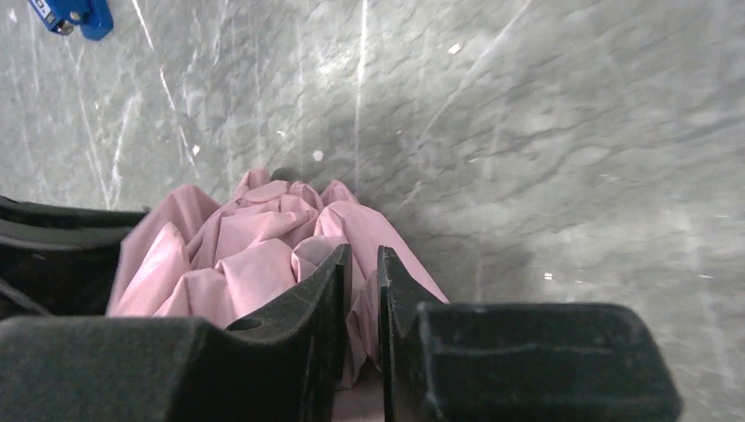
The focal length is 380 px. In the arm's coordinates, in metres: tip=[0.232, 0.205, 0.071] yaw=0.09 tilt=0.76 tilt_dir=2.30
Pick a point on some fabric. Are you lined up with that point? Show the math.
Fabric: at (280, 226)
Where the gripper would land if lowered straight down: (429, 214)
Gap right in the image ≈ -0.050 m
Gap up in the image ≈ 0.003 m
Image right, in the arm's axes = (cos(yaw), sin(yaw)) = (cos(0.09), sin(0.09)) = (0.996, 0.090)
Image up, in the arm's axes = (-sin(yaw), cos(yaw)) = (-0.090, 0.996)
Move = gap right × image right + gap up × image up = -0.050 × (0.996, 0.090) + 0.003 × (-0.090, 0.996) = (-0.050, -0.002) m
Target = tip + move = (0.232, 0.205) + (-0.050, -0.002) = (0.182, 0.203) m
Distance to move = √((-0.050)² + (-0.002)²) = 0.050 m
Lined up (within 0.02 m)? 0.050 ≥ 0.02, so no
